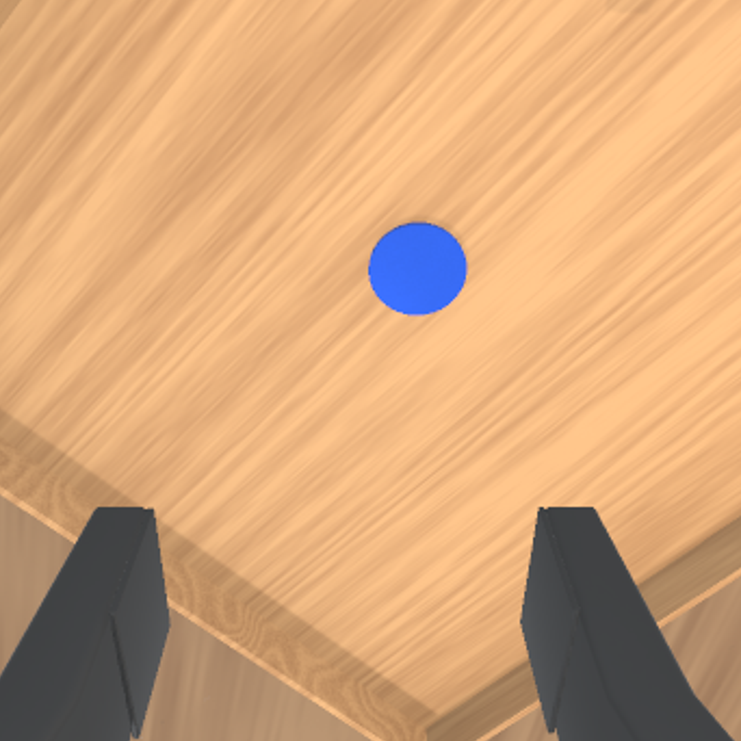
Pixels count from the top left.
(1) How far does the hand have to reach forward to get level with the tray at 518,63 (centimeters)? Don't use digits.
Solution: Nine centimetres.
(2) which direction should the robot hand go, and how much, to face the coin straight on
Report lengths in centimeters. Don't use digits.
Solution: Two centimetres right, one centimetre up.
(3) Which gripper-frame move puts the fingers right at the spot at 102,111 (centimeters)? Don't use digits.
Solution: Six centimetres left, five centimetres up, nine centimetres forward.
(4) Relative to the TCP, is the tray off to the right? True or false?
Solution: True.
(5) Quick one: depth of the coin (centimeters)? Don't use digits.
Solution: Eighteen centimetres.
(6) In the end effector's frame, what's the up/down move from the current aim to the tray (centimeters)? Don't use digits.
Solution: Six centimetres up.
